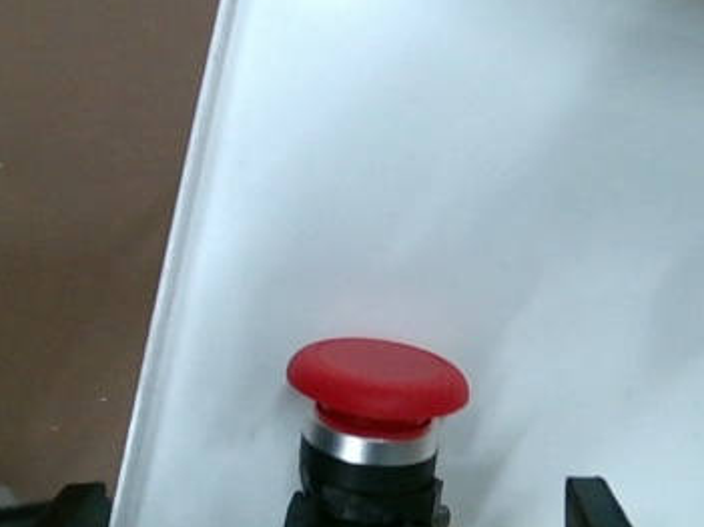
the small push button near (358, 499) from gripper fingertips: 1.3 cm.
